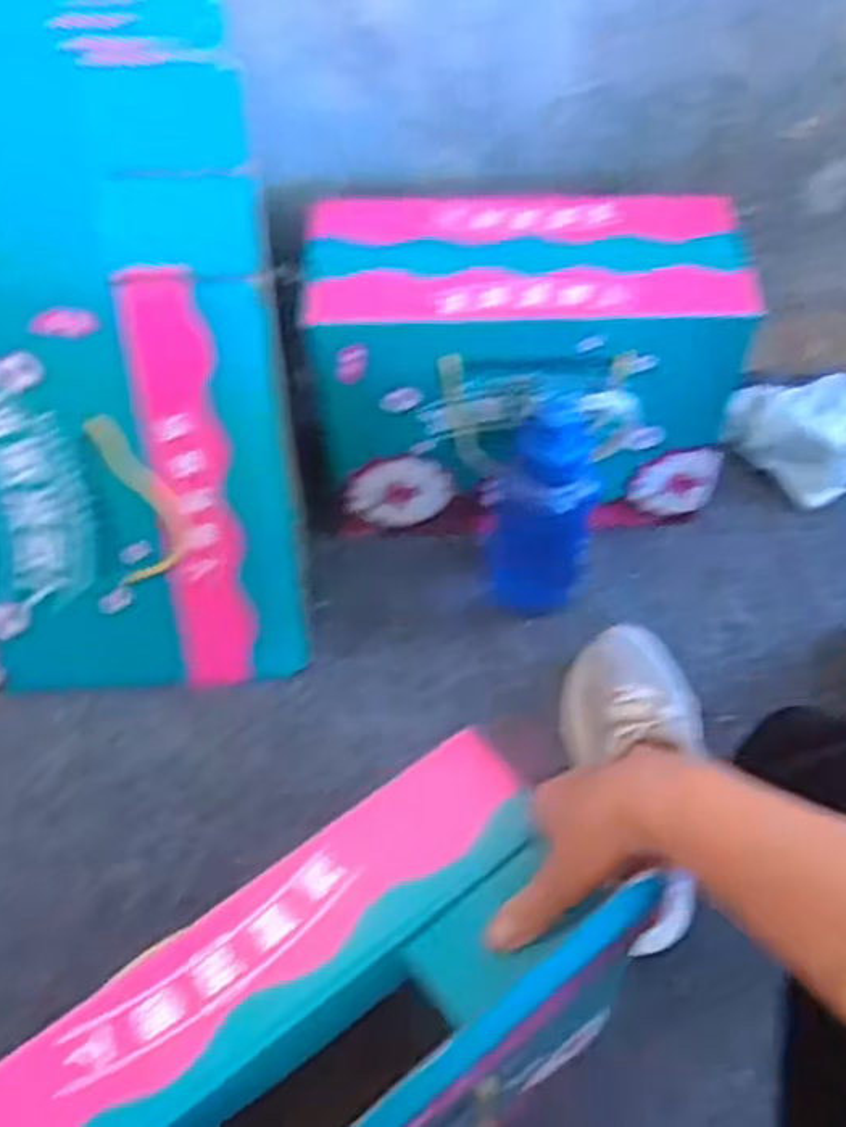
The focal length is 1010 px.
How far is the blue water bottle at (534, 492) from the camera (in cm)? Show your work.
Endpoints: (569, 397), (519, 614)
True size ≈ 18.9 cm
Size in pixels = √((569 - 519)² + (614 - 397)²) = 223 px
Depth = focal length · true size / size in pixels = 1010 · 18.9 / 223 = 85.6 cm
